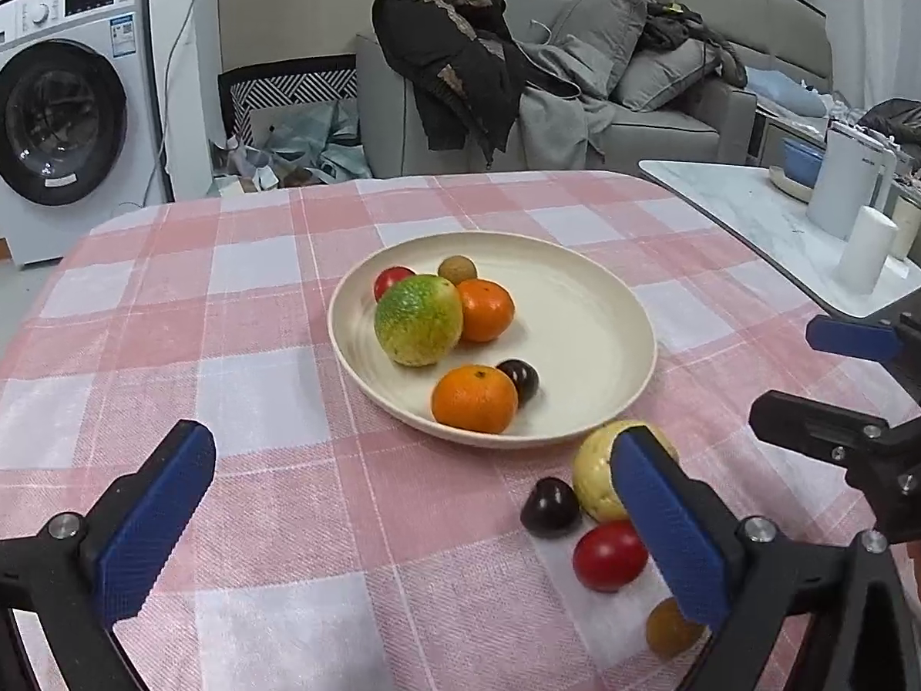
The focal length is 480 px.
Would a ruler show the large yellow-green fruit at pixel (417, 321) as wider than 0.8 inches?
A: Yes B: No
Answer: A: Yes
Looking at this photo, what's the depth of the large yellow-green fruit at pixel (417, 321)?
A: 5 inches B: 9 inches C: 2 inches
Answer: B: 9 inches
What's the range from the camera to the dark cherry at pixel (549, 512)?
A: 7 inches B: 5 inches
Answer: A: 7 inches
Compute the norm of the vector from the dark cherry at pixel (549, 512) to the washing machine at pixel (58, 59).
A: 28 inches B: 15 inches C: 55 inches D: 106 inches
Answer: C: 55 inches
